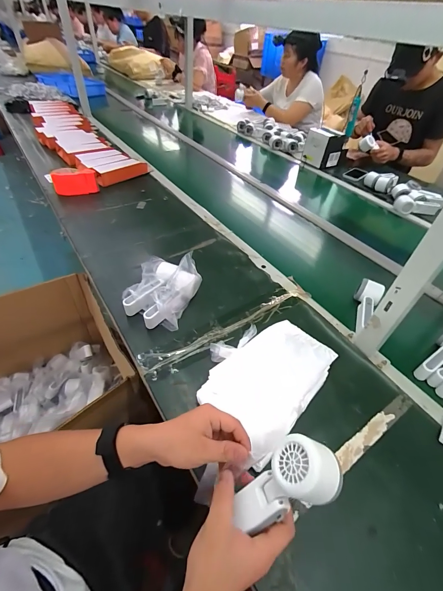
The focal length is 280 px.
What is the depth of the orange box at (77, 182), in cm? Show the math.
Opposite edges: (52, 183), (96, 178)
Actual size ≈ 15.6 cm
Size in the image = √((96 − 52)² + (183 − 178)²) = 44 px
Depth = focal length × actual size / size in the image = 280 × 15.6 / 44 = 99.3 cm
